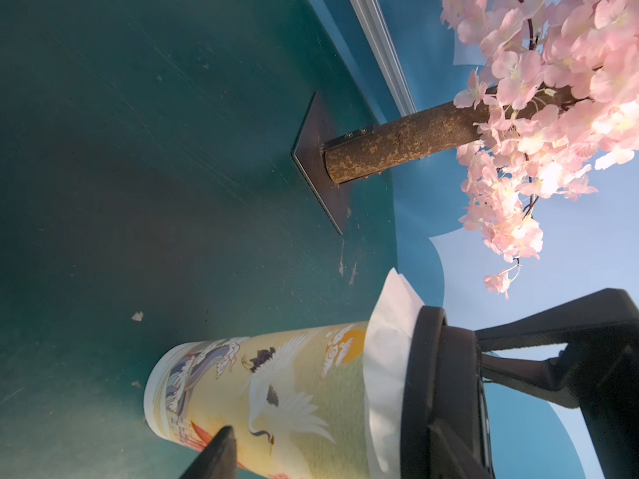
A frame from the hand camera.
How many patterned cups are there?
Just one.
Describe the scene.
The view is turned sideways and shows a dark teal surface with a yellowish cup decorated with white birds. Something white sticks out near the cup's top, beside black parts. A decorative tree with pink flowers stands on a flat base nearby, in front of a blue and white background.
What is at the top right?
It is a decorative tree with pink blossoms.
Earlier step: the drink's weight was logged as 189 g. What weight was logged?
The logged weight was 189 g.
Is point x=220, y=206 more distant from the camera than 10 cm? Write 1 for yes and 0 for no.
1
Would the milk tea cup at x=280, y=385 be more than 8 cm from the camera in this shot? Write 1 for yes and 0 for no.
1
